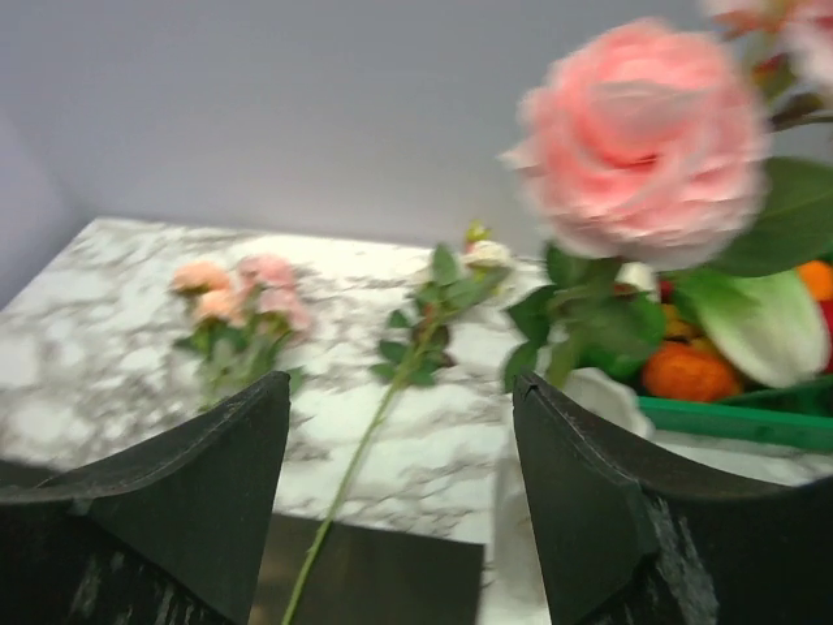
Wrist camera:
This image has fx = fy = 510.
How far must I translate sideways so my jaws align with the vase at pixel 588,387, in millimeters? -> About 101 millimeters right, I think.
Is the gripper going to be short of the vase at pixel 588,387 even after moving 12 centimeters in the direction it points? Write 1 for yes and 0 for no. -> 0
